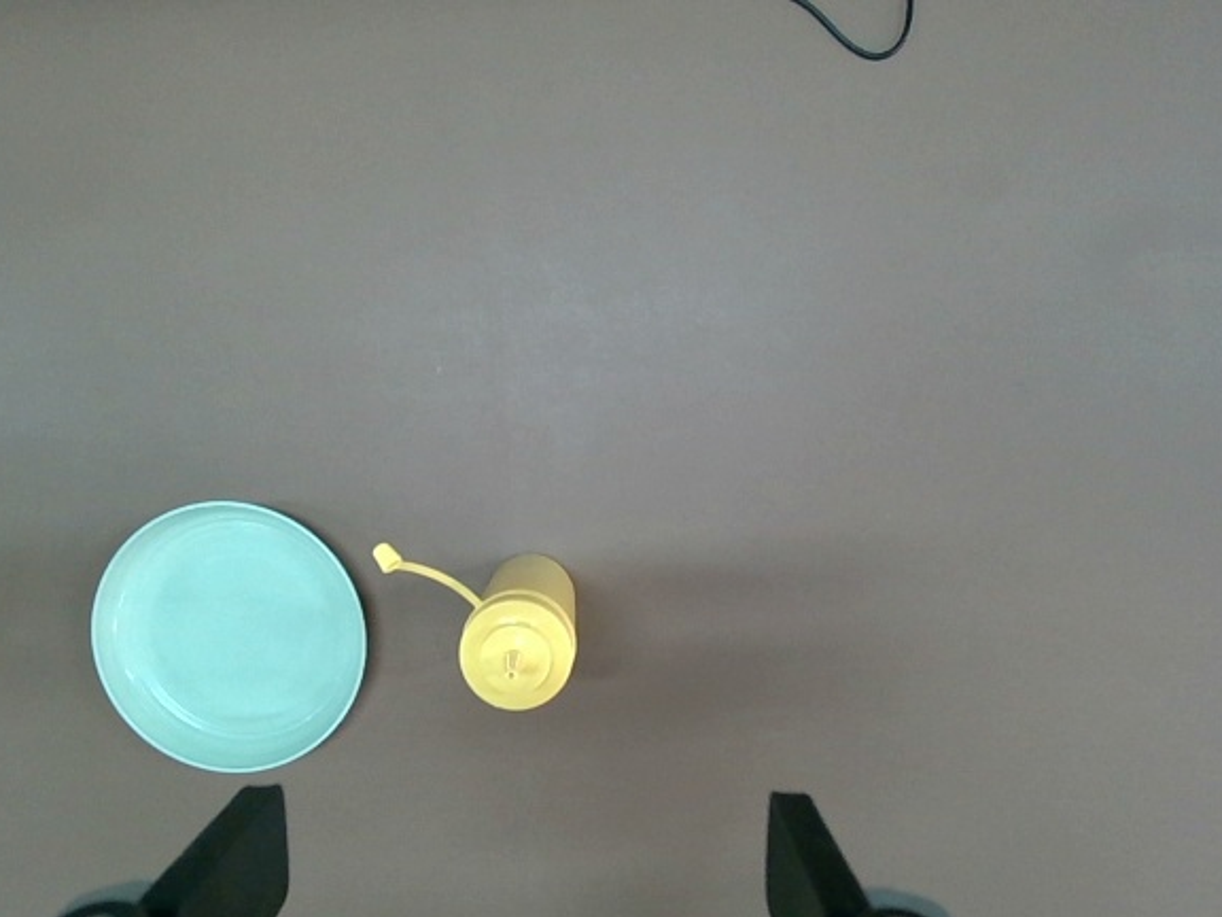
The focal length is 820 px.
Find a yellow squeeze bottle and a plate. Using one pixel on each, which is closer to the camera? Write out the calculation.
Yellow squeeze bottle: pixel (520, 637), depth ≈ 43.1 cm
Plate: pixel (228, 614), depth ≈ 59.9 cm
Comparison: 43.1 < 59.9
Answer: yellow squeeze bottle
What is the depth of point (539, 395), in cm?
58.7
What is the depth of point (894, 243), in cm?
57.2
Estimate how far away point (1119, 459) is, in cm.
58.5
